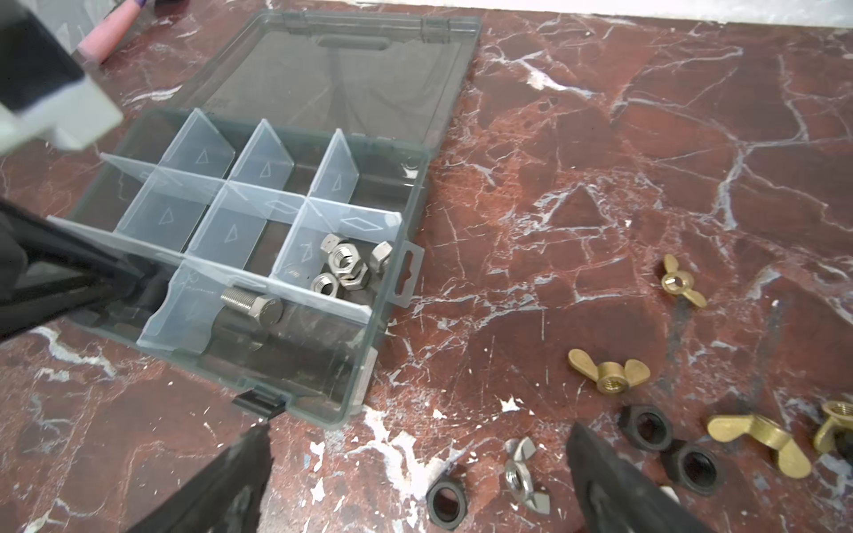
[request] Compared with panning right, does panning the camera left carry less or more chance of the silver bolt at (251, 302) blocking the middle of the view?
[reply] more
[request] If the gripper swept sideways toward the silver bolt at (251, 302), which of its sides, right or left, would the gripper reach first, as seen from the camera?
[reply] right
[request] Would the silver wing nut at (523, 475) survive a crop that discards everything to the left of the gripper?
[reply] yes
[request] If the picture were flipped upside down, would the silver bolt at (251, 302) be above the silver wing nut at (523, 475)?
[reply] no
